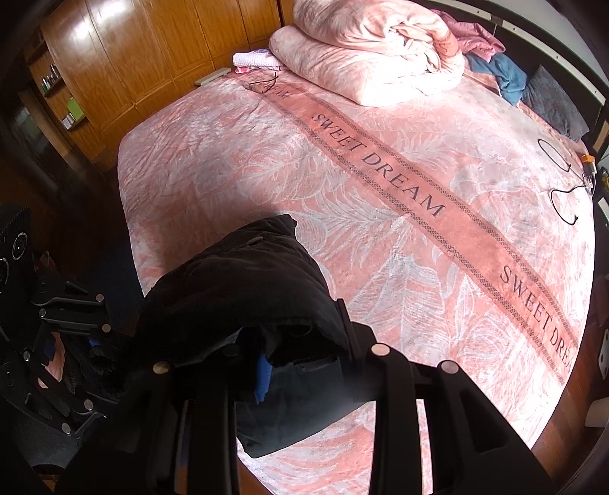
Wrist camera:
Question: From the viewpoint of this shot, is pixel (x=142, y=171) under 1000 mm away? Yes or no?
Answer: Yes.

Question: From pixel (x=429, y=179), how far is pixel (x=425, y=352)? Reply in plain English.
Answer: From pixel (x=429, y=179) to pixel (x=425, y=352) it is 353 mm.

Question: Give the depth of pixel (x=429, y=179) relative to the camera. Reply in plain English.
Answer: Pixel (x=429, y=179) appears at a camera distance of 442 mm.

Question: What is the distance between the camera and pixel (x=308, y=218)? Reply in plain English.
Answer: Pixel (x=308, y=218) has a depth from the camera of 426 mm.

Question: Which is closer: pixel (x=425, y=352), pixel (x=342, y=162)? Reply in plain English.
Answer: Pixel (x=425, y=352) and pixel (x=342, y=162) differ in depth, and the closer of them is pixel (x=425, y=352).

